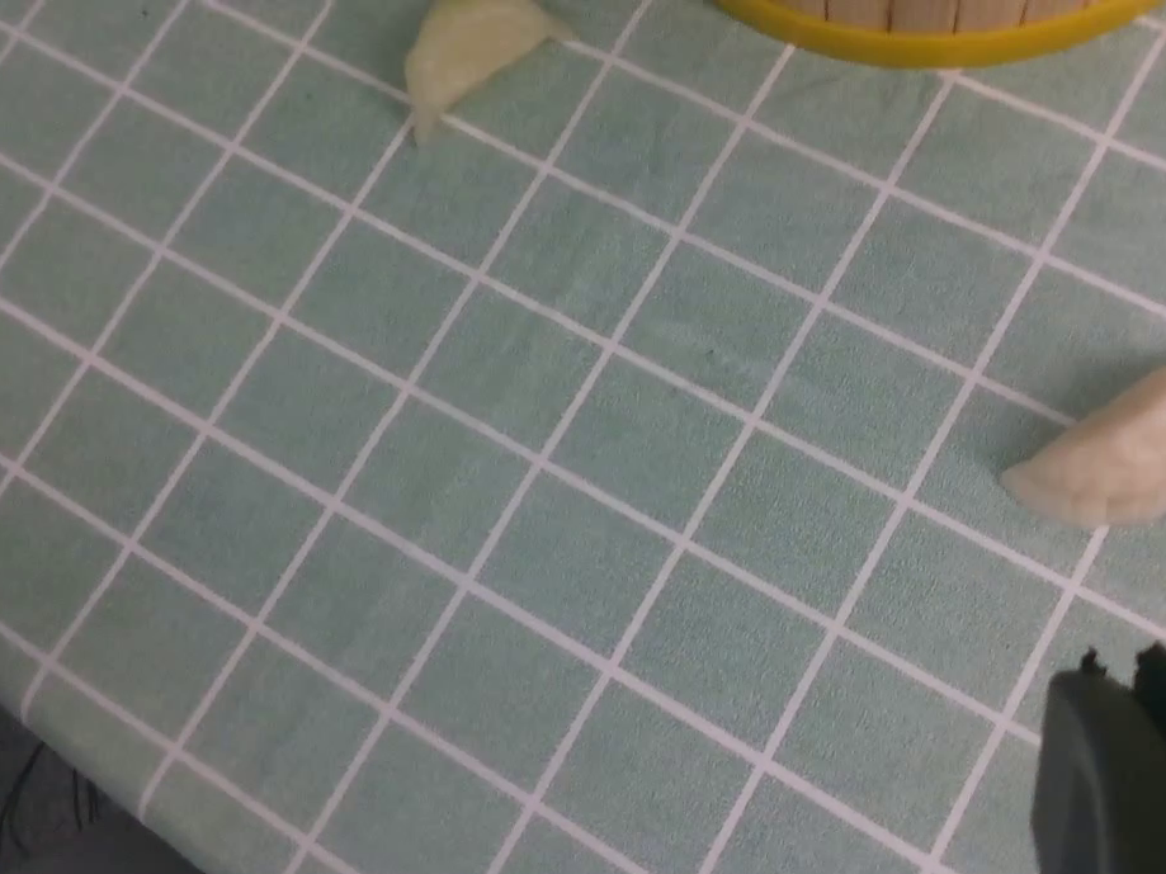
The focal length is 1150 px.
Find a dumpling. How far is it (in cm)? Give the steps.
Pixel: (1113, 473)
Opposite edges: (1092, 413), (1161, 515)
Size in pixels = √((1161 - 1092)² + (515 - 413)²) = 123 px
Real size ≈ 3.2 cm
Distance from the camera = focal length · real size / size in pixels = 1150 · 3.2 / 123 = 29.9 cm
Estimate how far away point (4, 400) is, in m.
0.353
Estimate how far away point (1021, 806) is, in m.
0.288
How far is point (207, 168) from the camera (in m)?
0.365
